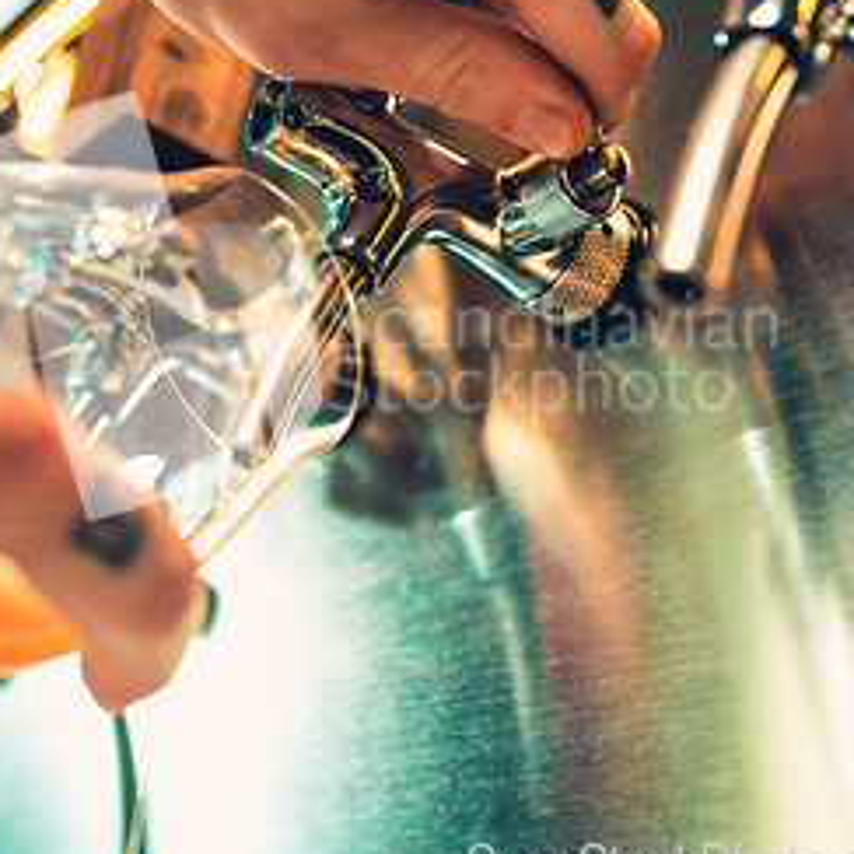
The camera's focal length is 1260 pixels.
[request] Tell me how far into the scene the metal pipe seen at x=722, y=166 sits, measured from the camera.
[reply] The metal pipe seen at x=722, y=166 sits about 28.3cm away.
